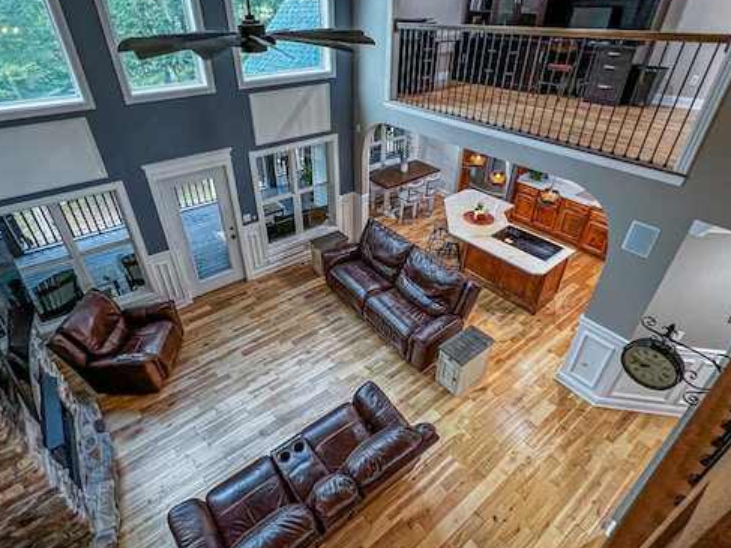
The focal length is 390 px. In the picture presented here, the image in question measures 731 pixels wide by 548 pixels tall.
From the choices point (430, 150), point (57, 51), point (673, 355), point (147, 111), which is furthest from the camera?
point (430, 150)

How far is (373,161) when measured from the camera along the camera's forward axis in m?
8.70

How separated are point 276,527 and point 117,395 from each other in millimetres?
2947

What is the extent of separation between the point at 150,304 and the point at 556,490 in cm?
496

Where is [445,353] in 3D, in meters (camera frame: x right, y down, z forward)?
(0.86, 0.85, 4.45)

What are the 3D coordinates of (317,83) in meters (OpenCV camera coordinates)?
(-0.70, -2.77, 5.42)

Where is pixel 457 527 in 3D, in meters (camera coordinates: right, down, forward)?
(0.77, 2.15, 3.61)

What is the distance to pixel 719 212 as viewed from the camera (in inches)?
120

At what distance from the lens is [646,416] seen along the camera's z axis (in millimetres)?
4583

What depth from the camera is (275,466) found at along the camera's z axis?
11.4 feet

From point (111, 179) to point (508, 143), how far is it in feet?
14.9

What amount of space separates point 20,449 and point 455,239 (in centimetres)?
599

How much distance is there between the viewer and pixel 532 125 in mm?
4147

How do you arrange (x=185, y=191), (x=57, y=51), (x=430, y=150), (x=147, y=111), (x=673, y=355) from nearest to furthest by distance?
(x=673, y=355) → (x=57, y=51) → (x=147, y=111) → (x=185, y=191) → (x=430, y=150)

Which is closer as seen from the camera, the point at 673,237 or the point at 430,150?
the point at 673,237

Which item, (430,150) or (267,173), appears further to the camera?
(430,150)

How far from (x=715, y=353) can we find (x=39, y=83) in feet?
24.5

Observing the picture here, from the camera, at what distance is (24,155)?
381 cm

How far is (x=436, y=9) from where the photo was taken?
626cm

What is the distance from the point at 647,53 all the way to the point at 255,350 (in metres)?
5.98

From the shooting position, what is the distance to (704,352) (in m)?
4.27

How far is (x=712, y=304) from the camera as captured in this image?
407 centimetres

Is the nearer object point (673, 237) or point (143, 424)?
point (673, 237)
